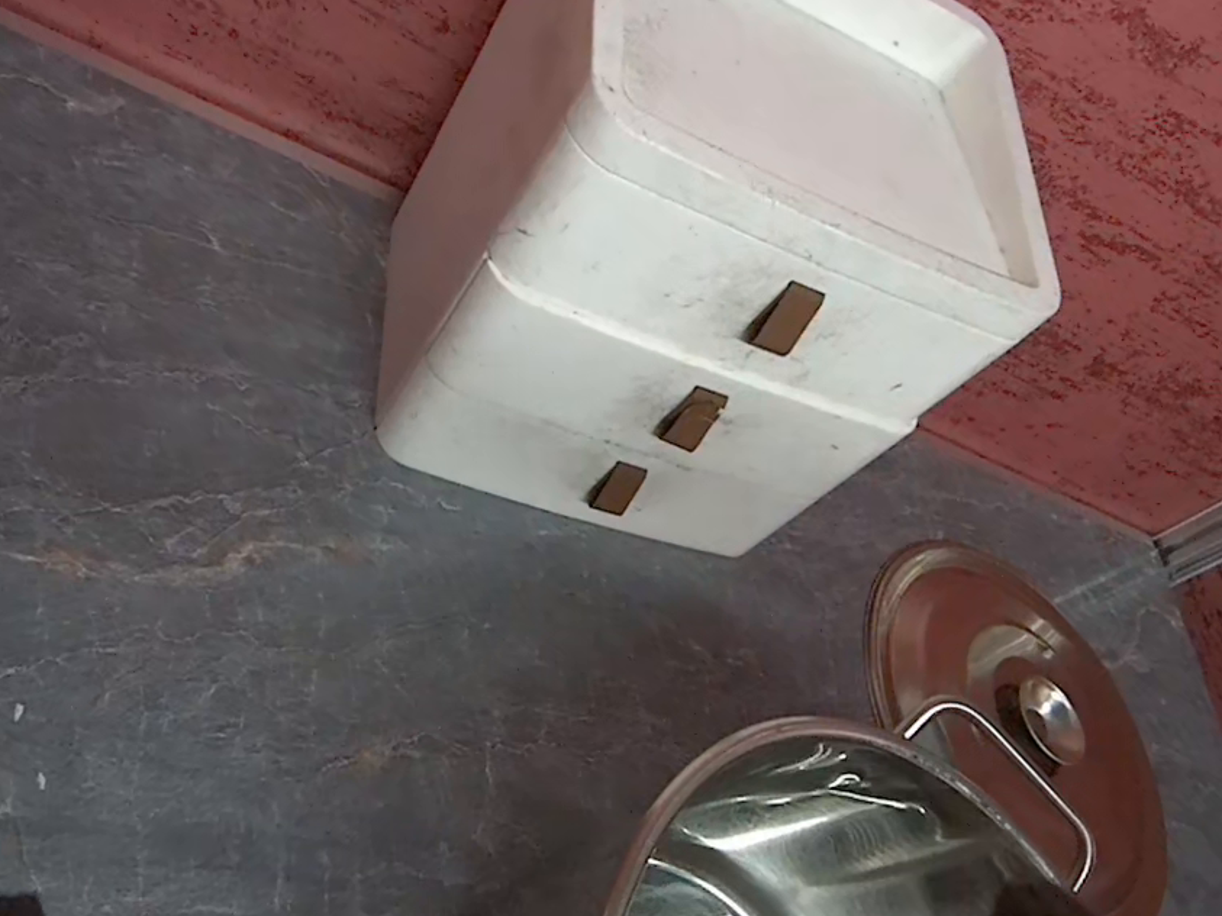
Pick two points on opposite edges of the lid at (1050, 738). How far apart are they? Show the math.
Actual span ≈ 26.3 cm
Endpoints: (877, 584), (1164, 839)
Span in the image = √((1164 - 877)² + (839 - 584)²) = 384 px
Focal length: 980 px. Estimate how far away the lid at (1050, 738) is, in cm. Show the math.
Depth = focal length × actual span / span in the image = 980 × 26.3 / 384 = 67.1 cm
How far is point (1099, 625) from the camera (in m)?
0.802
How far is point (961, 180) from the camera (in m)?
0.531
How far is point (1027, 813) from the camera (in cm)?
63.6
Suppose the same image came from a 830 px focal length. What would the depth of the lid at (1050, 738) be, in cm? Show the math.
Depth = focal length × actual span / span in the image = 830 × 26.3 / 384 = 56.8 cm
